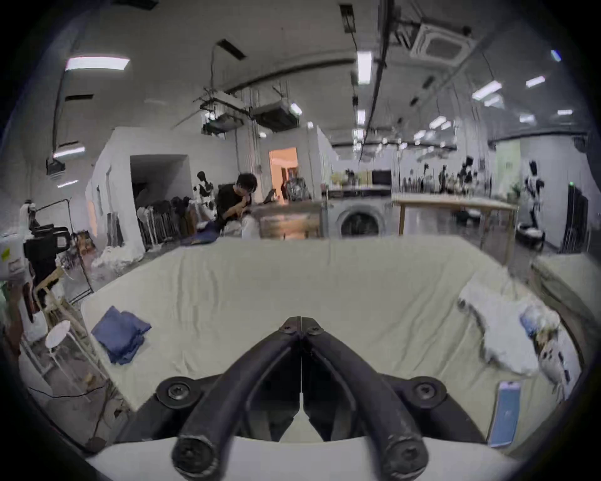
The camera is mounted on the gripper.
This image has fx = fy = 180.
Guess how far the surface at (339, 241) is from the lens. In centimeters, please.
I'd estimate 104.4 centimeters.
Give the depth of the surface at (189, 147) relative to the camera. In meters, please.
Roughly 4.237 meters from the viewpoint.
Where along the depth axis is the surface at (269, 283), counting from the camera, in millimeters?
Somewhere near 659 millimeters.
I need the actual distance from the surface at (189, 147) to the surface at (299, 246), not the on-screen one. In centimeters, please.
Best guess: 547.7 centimeters.
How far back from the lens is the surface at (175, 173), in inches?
It's 180.1 inches away.
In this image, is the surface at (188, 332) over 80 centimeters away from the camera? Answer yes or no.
no
